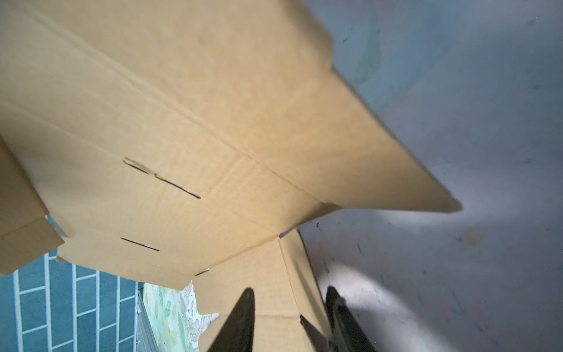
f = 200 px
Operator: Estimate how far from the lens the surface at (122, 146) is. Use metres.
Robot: 0.087 m.
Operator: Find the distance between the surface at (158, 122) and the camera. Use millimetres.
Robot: 68 mm.
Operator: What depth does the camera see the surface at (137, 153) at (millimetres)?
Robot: 90 mm.
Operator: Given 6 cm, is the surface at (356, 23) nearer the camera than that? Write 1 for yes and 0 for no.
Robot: 0
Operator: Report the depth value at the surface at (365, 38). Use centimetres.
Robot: 10.4 cm.
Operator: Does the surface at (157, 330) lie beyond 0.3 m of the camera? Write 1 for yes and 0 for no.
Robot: 1
